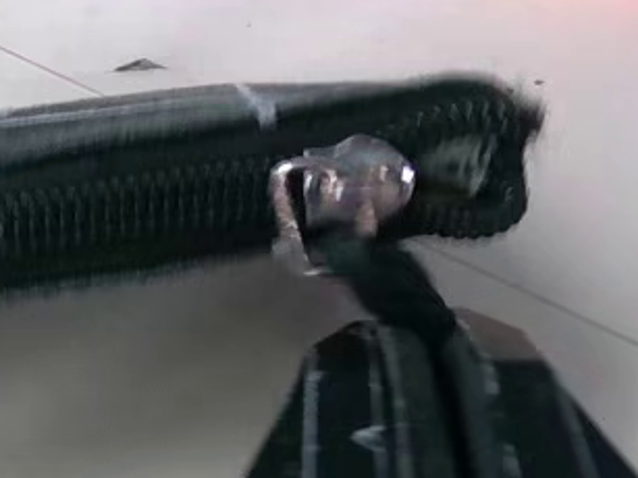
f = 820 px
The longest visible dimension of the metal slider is 16 mm.
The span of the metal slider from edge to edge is 11 mm.
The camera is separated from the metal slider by 85 mm.
